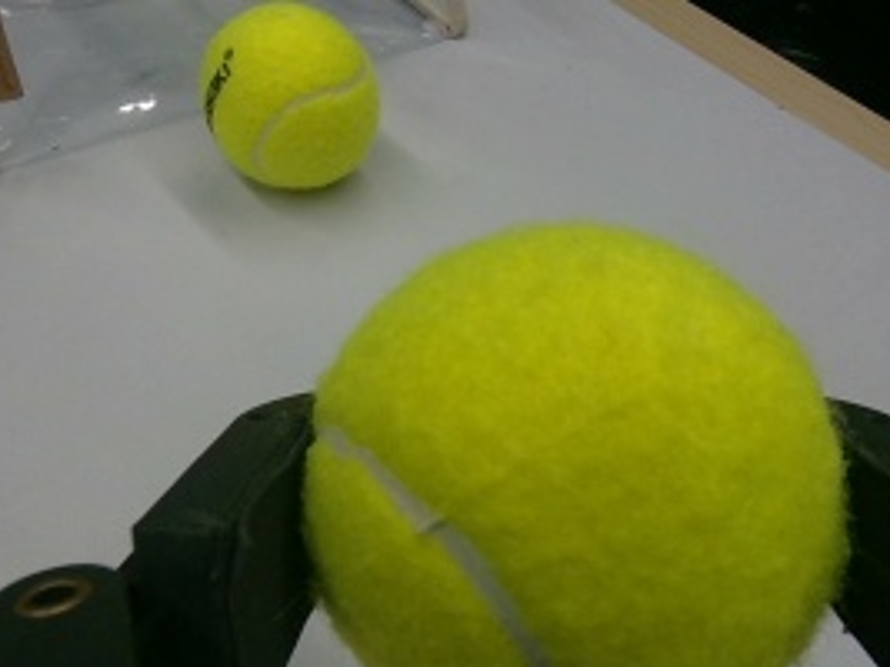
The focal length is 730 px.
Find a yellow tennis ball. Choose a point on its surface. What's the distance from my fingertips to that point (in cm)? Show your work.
Where the fingertips would meet: pixel (556, 441), depth ≈ 11.2 cm
Yellow tennis ball: pixel (285, 65), depth ≈ 24.6 cm
Ahead = object depth − fingertip depth = 24.6 − 11.2 = 13.4 cm
Right of the fingertips ≈ -8.2 cm
Down from the fingertips ≈ -12.0 cm
Straight-line distance = √(ahead² + right² + down²) = √(13.4² + (-8.2)² + (-12.0)²) = 19.8 cm
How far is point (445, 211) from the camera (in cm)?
30.0
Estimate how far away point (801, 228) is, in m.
0.329
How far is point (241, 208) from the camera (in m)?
0.284
